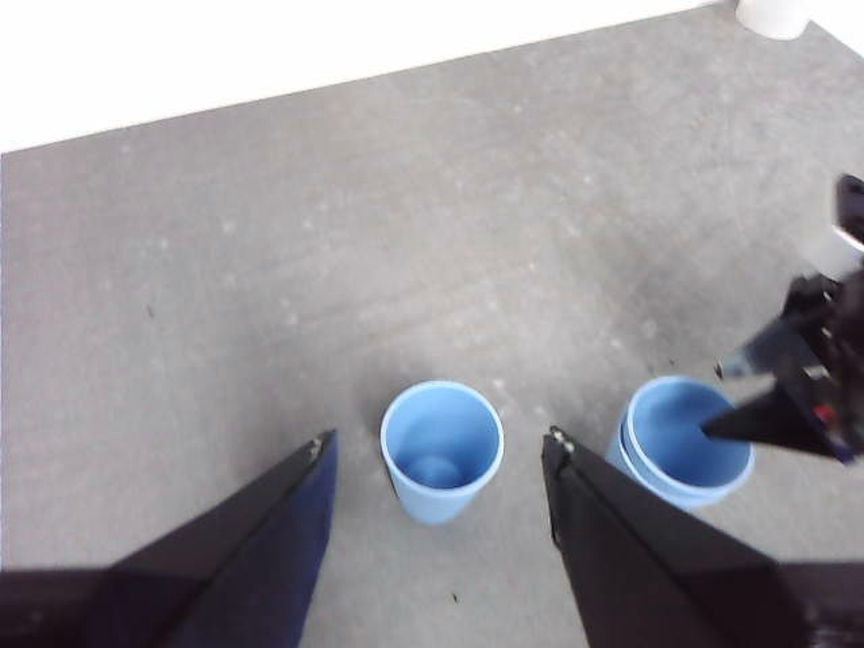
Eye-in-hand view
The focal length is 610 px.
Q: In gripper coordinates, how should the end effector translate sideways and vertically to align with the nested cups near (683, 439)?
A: 0.178 m right; 0.169 m down
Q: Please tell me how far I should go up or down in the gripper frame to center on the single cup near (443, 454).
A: 0.206 m down
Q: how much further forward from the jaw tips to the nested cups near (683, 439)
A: Approximately 0.294 m
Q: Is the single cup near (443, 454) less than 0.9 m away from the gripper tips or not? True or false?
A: True
